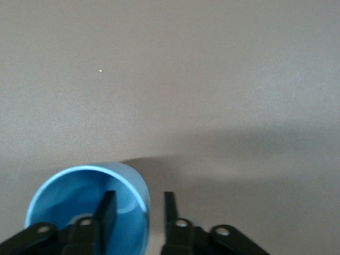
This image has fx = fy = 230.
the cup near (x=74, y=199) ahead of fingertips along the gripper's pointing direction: 3 cm
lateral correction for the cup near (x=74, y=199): left
